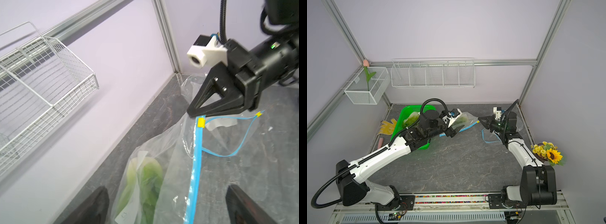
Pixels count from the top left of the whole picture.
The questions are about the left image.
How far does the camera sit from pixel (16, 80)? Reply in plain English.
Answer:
From the viewpoint of this photo, pixel (16, 80) is 0.393 meters away.
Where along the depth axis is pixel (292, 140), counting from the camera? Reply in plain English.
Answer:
In camera coordinates, pixel (292, 140) has a depth of 0.342 meters.
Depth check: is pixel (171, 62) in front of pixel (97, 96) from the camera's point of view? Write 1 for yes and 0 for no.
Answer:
0
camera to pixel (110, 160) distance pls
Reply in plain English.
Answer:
Pixel (110, 160) has a depth from the camera of 0.567 meters.
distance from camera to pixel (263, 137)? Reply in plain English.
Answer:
The range from the camera to pixel (263, 137) is 0.379 meters.
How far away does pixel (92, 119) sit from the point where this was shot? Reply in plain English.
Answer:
In this image, the depth of pixel (92, 119) is roughly 0.562 meters.
